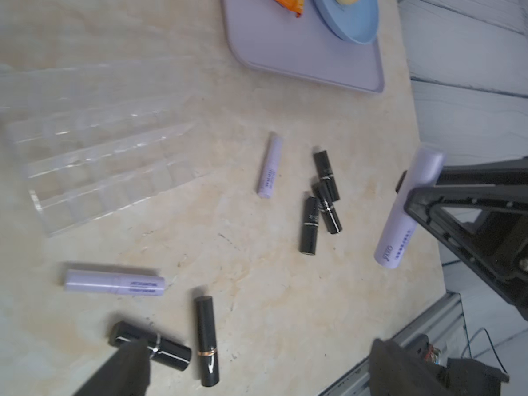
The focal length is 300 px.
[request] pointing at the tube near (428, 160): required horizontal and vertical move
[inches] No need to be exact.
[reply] 4 right, then 1 up
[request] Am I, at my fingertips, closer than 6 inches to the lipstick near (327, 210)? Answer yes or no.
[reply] No.
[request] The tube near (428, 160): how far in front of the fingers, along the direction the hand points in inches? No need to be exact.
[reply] 3
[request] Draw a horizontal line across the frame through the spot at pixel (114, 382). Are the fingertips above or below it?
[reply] Above.
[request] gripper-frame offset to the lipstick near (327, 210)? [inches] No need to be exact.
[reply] 4 right, then 6 down, then 12 forward
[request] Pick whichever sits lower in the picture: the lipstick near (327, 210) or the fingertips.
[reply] The fingertips.
